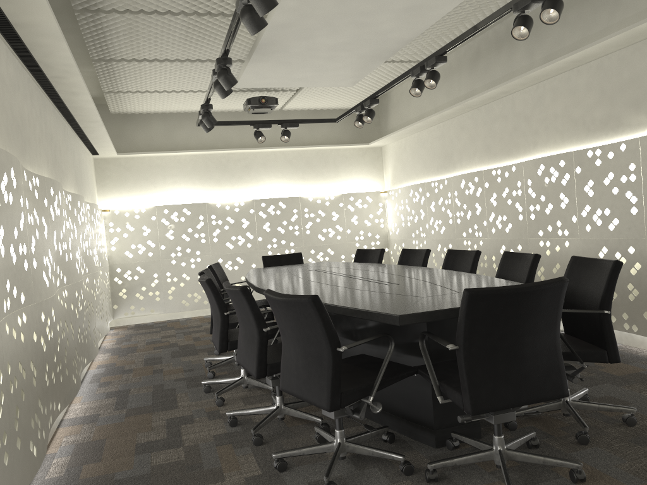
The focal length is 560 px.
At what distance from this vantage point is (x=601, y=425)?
2.54m

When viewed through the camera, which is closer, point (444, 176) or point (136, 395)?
point (136, 395)

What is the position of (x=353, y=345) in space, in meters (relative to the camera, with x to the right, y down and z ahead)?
(0.11, 0.39, 2.11)

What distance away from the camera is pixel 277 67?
3.97m

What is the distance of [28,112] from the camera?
3159 millimetres

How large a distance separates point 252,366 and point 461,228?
3627 millimetres

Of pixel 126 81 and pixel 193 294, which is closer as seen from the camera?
pixel 126 81

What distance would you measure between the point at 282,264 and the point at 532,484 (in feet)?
12.6

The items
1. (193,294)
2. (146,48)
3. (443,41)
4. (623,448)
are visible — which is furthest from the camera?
(193,294)

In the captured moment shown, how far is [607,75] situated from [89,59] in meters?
4.26

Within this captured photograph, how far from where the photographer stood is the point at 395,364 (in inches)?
95.0

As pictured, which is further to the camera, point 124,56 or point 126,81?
point 126,81

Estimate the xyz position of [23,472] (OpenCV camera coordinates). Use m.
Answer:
(-1.13, 0.87, 2.11)

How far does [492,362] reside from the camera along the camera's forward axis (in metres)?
1.97

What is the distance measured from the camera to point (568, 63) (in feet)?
13.1

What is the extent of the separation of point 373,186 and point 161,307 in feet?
10.5

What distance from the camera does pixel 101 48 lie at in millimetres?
4258

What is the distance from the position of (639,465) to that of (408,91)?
5.38 meters

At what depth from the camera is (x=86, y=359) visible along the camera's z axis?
13.7ft

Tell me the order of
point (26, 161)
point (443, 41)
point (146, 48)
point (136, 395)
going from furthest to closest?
1. point (443, 41)
2. point (146, 48)
3. point (136, 395)
4. point (26, 161)

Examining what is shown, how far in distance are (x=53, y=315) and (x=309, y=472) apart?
159 cm

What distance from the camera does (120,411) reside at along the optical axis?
3.35m

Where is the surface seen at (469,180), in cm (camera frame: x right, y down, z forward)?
(144, -61, 551)
